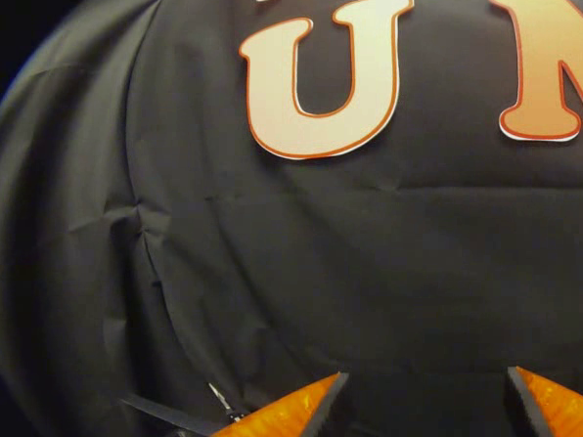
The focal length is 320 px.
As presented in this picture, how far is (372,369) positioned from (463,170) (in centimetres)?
50.2

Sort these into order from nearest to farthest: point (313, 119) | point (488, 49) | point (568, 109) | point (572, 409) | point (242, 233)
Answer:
point (572, 409) → point (568, 109) → point (488, 49) → point (313, 119) → point (242, 233)

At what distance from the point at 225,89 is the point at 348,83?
30.6 centimetres

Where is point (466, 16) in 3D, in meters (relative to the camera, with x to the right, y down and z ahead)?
(0.229, -0.408, 0.382)

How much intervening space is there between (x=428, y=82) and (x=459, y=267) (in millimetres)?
360

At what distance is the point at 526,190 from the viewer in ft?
1.275

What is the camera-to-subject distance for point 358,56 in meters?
0.495

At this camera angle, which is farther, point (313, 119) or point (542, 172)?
point (313, 119)

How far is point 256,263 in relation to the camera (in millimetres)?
700

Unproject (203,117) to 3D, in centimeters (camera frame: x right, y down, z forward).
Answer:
(-23.0, -26.6, 71.2)

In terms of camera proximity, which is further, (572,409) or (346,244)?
(346,244)

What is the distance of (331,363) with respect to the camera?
65.9 centimetres

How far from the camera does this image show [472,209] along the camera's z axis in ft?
1.446

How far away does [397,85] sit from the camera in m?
0.468

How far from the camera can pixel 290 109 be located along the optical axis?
58.7cm

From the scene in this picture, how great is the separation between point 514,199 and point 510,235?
6.7 centimetres

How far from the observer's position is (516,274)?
41.6cm

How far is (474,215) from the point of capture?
0.441 m

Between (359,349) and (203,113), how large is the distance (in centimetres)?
69.6

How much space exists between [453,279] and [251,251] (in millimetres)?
422

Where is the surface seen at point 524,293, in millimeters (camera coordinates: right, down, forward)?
(378, 143, 412)

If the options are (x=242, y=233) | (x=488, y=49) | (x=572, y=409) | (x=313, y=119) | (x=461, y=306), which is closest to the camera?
(x=572, y=409)

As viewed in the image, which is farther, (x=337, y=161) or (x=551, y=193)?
(x=337, y=161)
